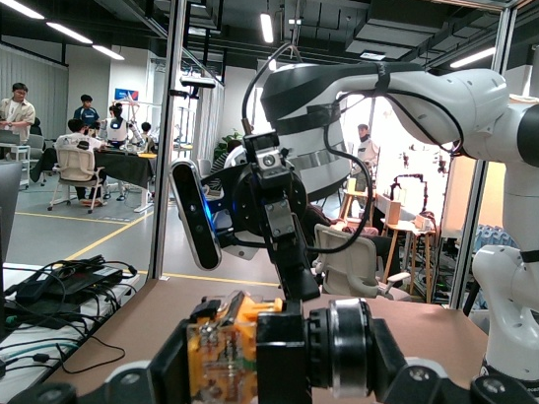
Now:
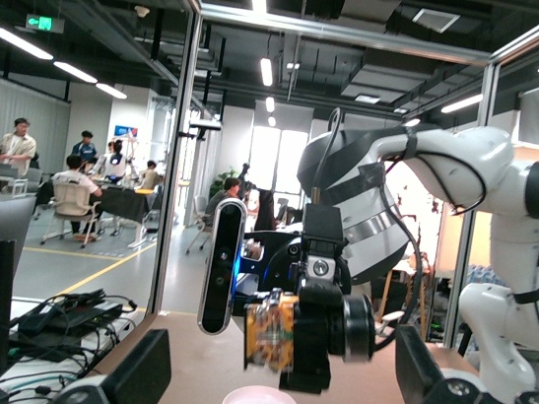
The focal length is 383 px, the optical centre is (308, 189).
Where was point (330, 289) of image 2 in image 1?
moved
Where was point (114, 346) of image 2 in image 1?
[115, 312]
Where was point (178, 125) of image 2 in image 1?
[170, 83]
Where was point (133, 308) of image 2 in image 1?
[133, 274]
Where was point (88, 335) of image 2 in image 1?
[87, 302]
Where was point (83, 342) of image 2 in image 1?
[82, 309]
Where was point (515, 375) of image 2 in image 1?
[526, 340]
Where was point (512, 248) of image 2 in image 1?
[528, 208]
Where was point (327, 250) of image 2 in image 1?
moved
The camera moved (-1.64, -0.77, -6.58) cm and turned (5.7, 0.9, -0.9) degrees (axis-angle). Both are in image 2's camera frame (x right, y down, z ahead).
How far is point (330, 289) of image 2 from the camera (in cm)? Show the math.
Same point in image 1: it moved, so can't triangulate
Depth ≈ 26.0 cm
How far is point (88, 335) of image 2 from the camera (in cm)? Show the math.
Same point in image 1: (87, 302)
Lens distortion: small
Without the rotation = (87, 302) rotated by (-5.7, -0.9, 0.9) degrees = (69, 342)
Parallax in x = 69 − 88 = -19 px
Pixels from centre = 69 − 308 = -239 px
Depth = (focal length × move right − pixels from centre × move ahead) ÷ parallax = (383 × (-1.64) − (-239) × (-6.58)) ÷ (-19) = (-628.12 − 1572.62) ÷ (-19) = -2200.74 ÷ (-19) = 115.8 cm
